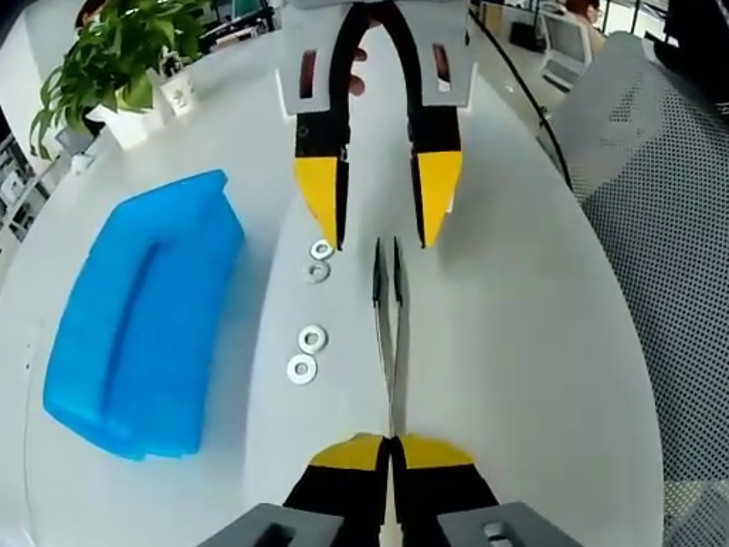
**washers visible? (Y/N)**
Y.

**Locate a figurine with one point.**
No figurine in view, so I can't say.

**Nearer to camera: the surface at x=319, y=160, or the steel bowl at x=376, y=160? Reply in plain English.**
This photo doesn't show any steel bowl.

